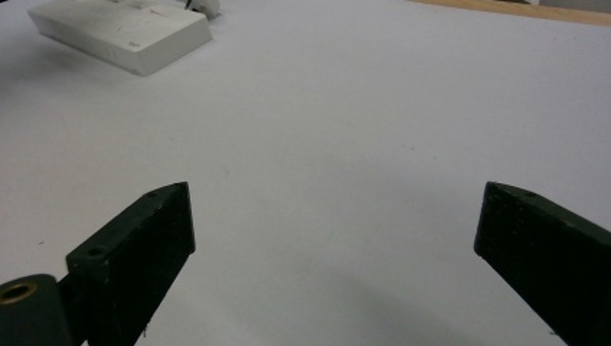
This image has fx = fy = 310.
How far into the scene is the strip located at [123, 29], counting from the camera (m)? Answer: 0.300 m
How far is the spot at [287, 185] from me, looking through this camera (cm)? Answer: 18.6 cm
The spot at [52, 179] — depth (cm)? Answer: 20.4 cm
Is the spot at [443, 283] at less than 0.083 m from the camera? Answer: No
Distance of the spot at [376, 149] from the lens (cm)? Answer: 20.0 cm
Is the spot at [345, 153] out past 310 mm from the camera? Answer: No
